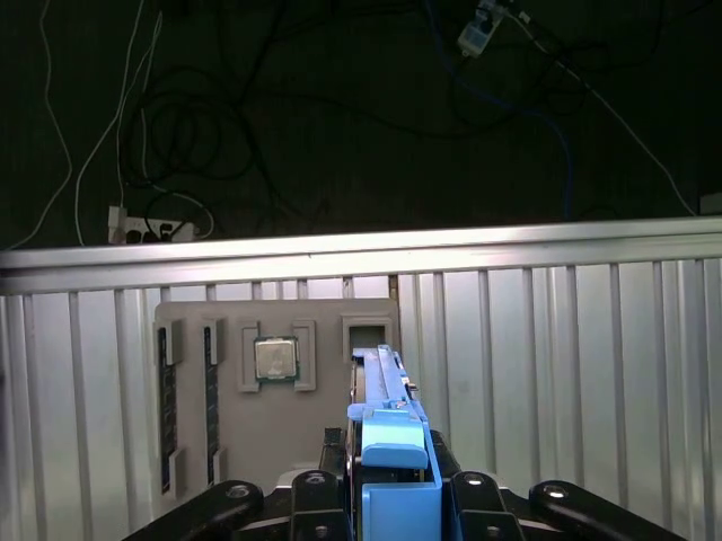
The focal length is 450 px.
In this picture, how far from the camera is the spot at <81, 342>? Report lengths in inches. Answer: 15.2 inches
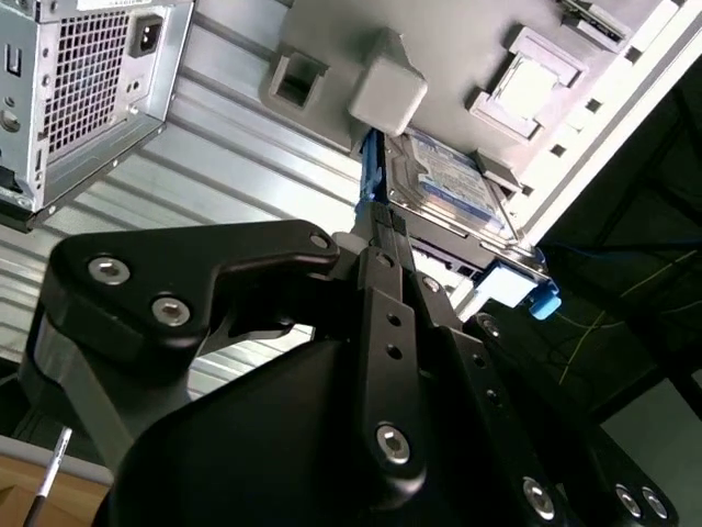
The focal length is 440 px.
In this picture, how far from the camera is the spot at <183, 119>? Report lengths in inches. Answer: 13.8 inches
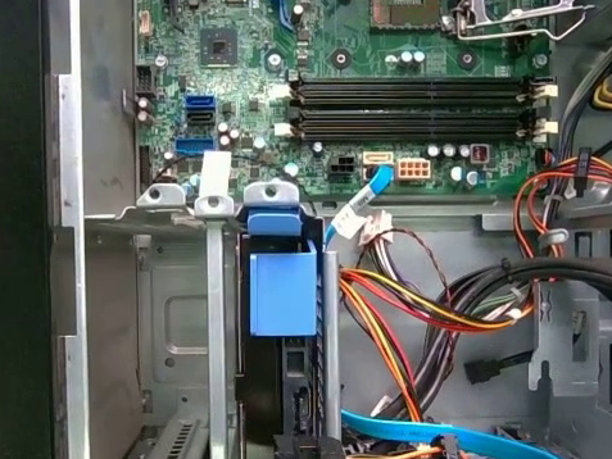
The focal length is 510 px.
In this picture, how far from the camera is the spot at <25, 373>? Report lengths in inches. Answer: 5.4 inches
